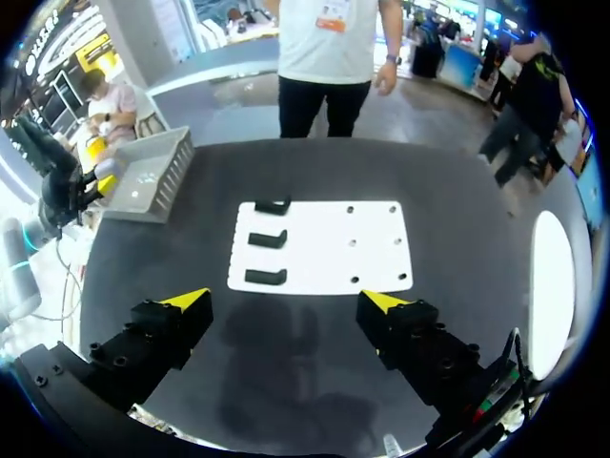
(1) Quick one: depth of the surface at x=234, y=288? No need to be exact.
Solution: Around 30 centimeters.
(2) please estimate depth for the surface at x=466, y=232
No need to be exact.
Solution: It's roughly 30 centimeters from the lens.
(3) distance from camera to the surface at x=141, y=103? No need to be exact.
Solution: The depth is 121 centimeters.
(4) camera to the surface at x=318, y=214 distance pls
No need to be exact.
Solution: Its depth is about 34 centimeters.
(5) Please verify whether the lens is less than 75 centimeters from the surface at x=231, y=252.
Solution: yes
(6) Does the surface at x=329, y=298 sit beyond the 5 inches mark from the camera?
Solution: yes
